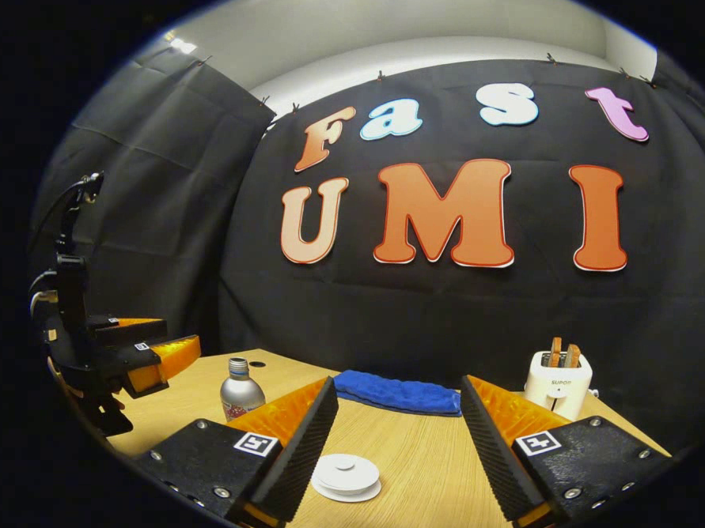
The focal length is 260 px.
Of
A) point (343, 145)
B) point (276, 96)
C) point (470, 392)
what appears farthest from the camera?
point (276, 96)

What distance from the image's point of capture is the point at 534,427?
0.204 ft

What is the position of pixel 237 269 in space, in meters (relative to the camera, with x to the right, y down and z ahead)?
(-0.501, 0.022, 1.019)

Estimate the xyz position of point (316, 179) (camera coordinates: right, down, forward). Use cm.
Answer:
(-14.3, -35.8, 89.6)

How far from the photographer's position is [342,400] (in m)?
0.533

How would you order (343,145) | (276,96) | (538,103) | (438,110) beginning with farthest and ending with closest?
(276,96)
(343,145)
(438,110)
(538,103)

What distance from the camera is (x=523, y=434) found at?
6.1cm

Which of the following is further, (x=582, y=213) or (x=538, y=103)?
(x=538, y=103)

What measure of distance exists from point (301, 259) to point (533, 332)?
0.735 metres

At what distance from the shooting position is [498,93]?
1.820 feet

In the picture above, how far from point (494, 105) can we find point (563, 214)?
475mm

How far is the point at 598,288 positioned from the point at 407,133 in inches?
30.01

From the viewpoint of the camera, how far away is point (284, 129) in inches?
44.43

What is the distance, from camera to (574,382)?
233 millimetres

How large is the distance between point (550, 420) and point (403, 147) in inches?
32.33

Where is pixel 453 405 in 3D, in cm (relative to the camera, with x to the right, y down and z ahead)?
(20.3, 34.7, 43.2)

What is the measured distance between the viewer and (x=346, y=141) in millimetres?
861

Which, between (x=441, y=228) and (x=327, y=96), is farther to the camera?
(x=327, y=96)

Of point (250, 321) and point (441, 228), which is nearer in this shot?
point (441, 228)

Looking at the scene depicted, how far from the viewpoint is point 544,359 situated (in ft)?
1.197

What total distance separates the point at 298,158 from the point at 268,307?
2.283 ft

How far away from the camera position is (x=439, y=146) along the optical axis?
63.8 centimetres

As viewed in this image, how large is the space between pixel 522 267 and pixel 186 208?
45.78 inches
